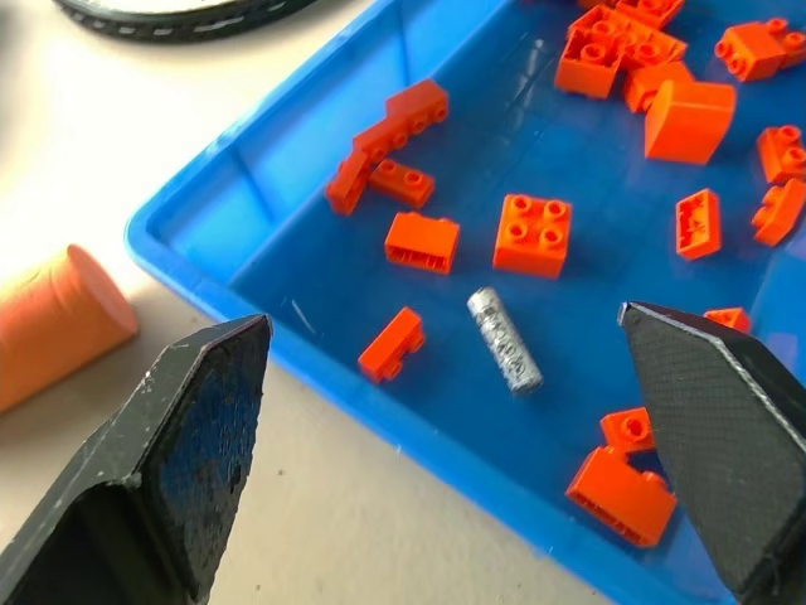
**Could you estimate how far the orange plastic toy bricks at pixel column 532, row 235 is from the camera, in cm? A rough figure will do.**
The orange plastic toy bricks at pixel column 532, row 235 sits about 22 cm away.

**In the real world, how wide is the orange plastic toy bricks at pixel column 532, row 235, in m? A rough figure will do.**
Around 0.03 m across.

